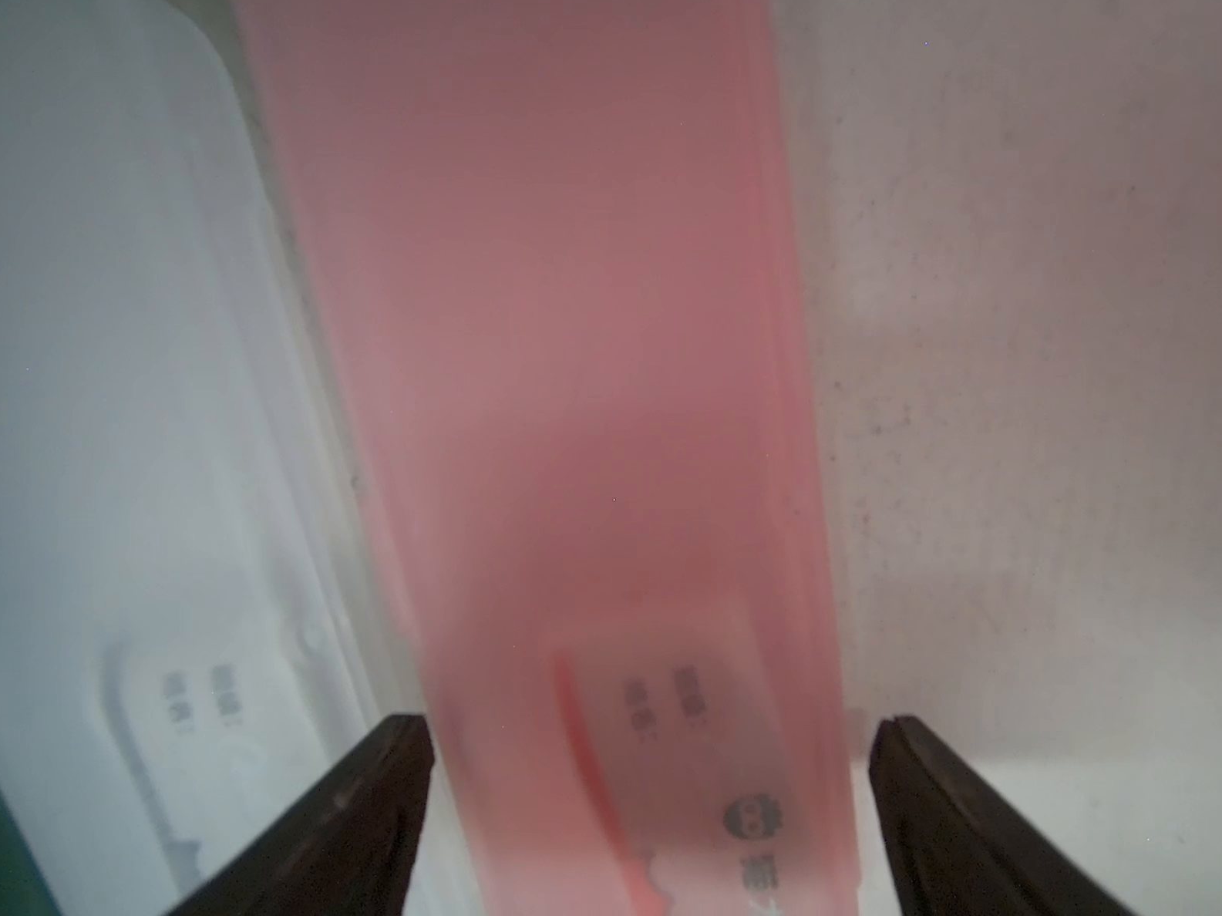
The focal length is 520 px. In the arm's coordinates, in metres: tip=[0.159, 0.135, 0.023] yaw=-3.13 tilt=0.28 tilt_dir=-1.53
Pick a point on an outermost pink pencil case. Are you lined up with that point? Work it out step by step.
Outermost pink pencil case: at (529, 149)
Going straight down, the gripper lands at: (673, 684)
Offset right in the picture ~ -0.027 m
Offset up in the picture ~ 0.100 m
Picture right, in the arm's axes = (cos(yaw), sin(yaw)) = (cos(-3.13), sin(-3.13)) = (-1.000, -0.012)
Picture up, in the arm's axes = (-sin(yaw), cos(yaw)) = (0.012, -1.000)
Move = offset right * picture right + offset up * picture up = -0.027 * (-1.000, -0.012) + 0.100 * (0.012, -1.000) = (0.028, -0.100) m
Target = tip + move = (0.159, 0.135) + (0.028, -0.100) = (0.187, 0.035) m
Distance to move = sqrt(0.028**2 + (-0.100)**2) = 0.104 m
Lined up (within 0.02 m)? 0.104 >= 0.02, so no
